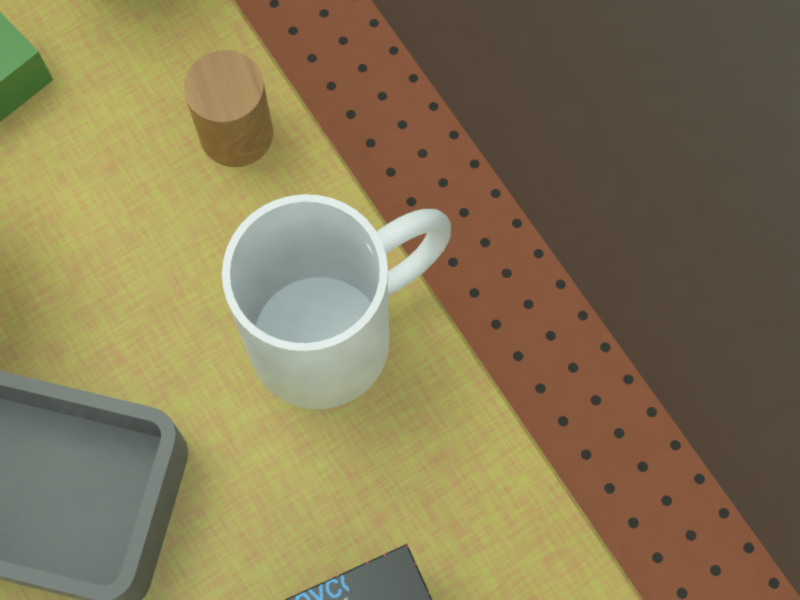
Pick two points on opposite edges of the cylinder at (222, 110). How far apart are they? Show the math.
Physical span ≈ 3.4 cm
Edge pixels: (192, 118), (266, 99)
Span in pixels = √((266 − 192)² + (118 − 99)²) = 76 px
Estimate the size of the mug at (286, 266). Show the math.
Physical span ≈ 7.3 cm
Edge pixels: (231, 238), (388, 319)
Span in pixels = √((388 − 231)² + (319 − 238)²) = 177 px
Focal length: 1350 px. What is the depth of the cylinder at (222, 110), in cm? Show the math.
Depth = focal length × physical span / span in pixels = 1350 × 3.4 / 76 = 60.4 cm
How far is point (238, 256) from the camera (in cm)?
54.4
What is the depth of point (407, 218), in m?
0.551
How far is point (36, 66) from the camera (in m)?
0.645
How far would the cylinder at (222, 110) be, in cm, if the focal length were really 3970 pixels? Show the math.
Depth = focal length × physical span / span in pixels = 3970 × 3.4 / 76 = 177.6 cm
